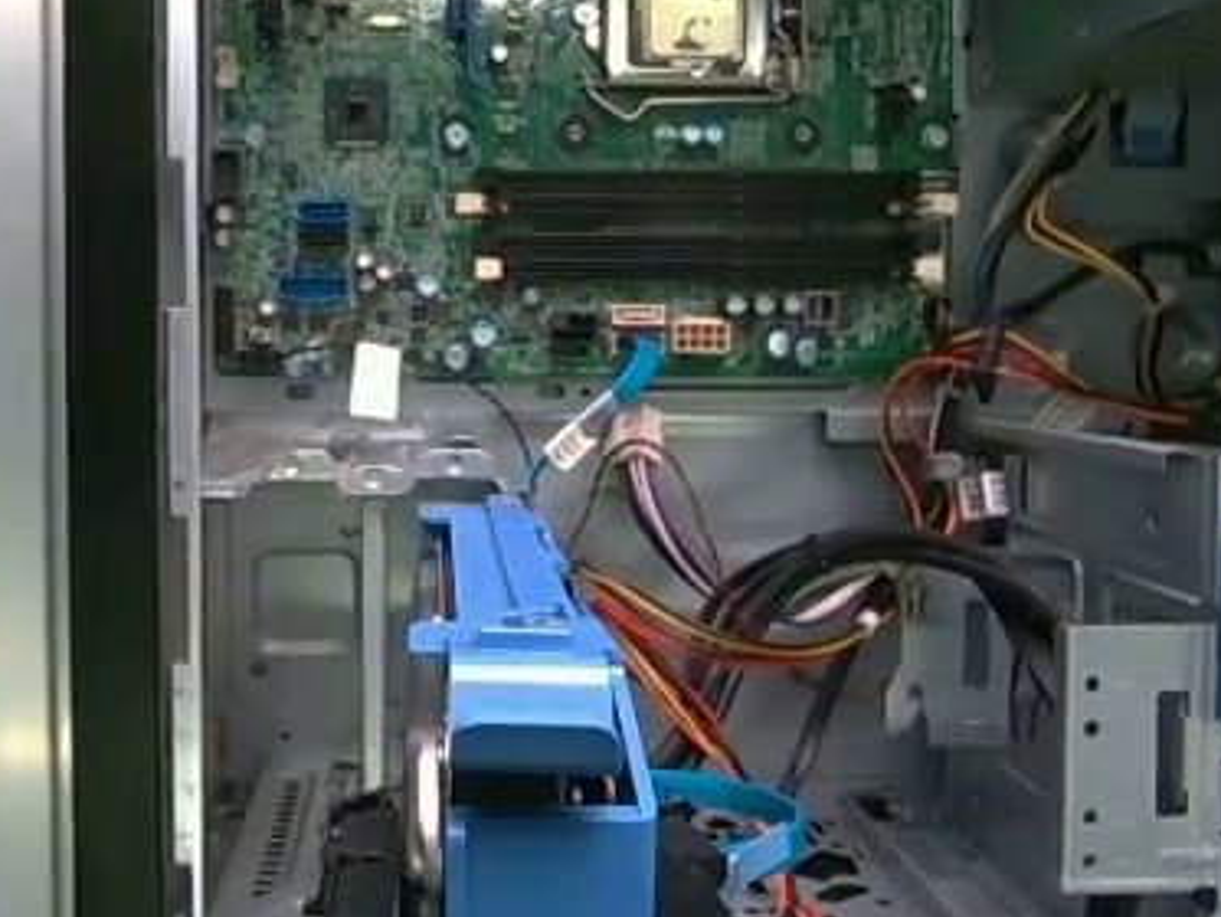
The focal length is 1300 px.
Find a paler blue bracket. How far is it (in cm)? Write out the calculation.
Pixel: (548, 810)
Endpoints: (450, 798), (649, 780)
Span in pixels = √((649 − 450)² + (798 − 780)²) = 200 px
Actual span ≈ 2.0 cm
Depth = focal length × actual span ÷ span in pixels = 1300 × 2.0 ÷ 200 = 13.0 cm
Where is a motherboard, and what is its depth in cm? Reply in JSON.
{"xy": [584, 47], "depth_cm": 42.3}
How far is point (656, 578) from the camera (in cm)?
43.7
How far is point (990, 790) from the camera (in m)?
0.40
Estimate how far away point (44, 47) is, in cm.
44.1
